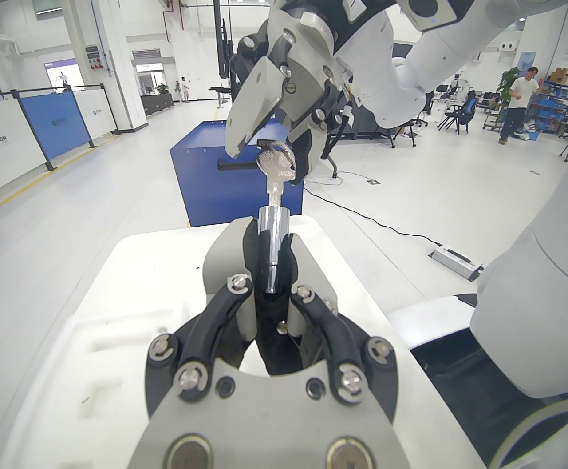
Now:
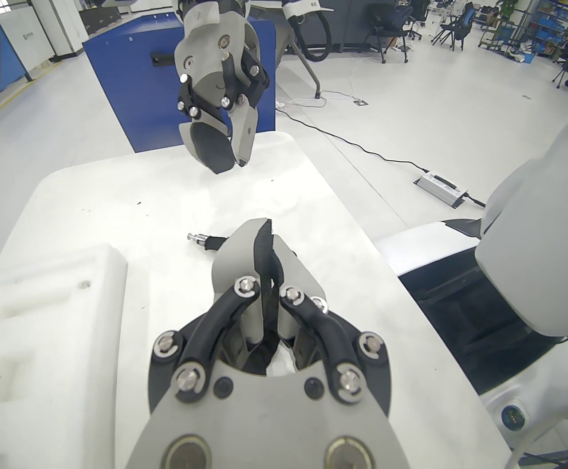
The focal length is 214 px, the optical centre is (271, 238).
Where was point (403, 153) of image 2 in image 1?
[416, 226]
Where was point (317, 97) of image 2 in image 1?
[334, 176]
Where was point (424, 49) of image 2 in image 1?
[430, 134]
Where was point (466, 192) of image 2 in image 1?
[481, 266]
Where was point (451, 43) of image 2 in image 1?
[456, 127]
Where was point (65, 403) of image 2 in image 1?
[146, 421]
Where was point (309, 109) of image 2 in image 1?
[327, 187]
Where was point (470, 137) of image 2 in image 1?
[481, 212]
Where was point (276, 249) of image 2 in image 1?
moved
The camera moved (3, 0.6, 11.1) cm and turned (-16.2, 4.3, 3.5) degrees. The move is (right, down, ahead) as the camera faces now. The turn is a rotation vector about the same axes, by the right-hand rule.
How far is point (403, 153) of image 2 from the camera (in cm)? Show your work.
Match in image 1: (416, 226)
Lens distortion: small
Without the rotation = (416, 226) rotated by (16.2, -4.3, -3.5) degrees = (399, 156)
Disparity in x = 399 - 403 = -4 px, too small to triangulate
Estimated depth ≈ 160.7 cm
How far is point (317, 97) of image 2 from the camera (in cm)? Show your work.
Match in image 1: (334, 176)
Lens distortion: small
Without the rotation = (334, 176) rotated by (16.2, -4.3, -3.5) degrees = (318, 101)
Disparity in y = 101 - 97 = 4 px, too small to triangulate
Estimated depth ≈ 224.5 cm
